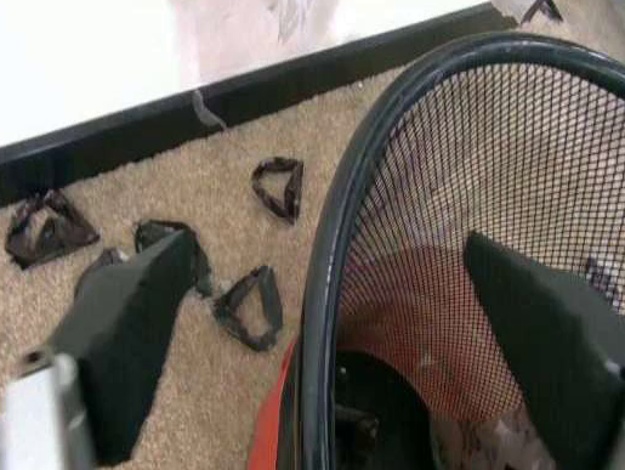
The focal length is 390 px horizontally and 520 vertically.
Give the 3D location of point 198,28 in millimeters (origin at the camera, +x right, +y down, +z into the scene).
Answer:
(-92, -124, 313)

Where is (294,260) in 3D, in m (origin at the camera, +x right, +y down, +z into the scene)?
(-0.019, 0.020, 0.393)

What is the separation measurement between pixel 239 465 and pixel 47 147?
0.243 meters

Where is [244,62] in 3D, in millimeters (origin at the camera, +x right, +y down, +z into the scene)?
(-64, -120, 365)

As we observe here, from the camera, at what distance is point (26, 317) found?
0.290 meters

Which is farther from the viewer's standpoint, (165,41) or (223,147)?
(223,147)

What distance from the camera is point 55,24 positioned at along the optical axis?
247 millimetres

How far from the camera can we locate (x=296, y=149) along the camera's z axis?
44.2 centimetres

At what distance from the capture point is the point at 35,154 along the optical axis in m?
0.295

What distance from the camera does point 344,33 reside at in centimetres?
42.3

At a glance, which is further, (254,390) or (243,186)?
(243,186)

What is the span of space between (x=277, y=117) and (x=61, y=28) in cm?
23.2

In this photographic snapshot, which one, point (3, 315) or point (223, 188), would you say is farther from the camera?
point (223, 188)

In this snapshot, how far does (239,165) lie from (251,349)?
14.5 centimetres

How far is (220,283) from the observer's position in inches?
14.07

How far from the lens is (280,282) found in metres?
0.381

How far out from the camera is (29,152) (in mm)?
292

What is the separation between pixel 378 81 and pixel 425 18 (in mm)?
78

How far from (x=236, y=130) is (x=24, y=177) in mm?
195

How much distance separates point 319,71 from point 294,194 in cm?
11.0

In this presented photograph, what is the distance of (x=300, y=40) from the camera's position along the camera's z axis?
1.289 feet
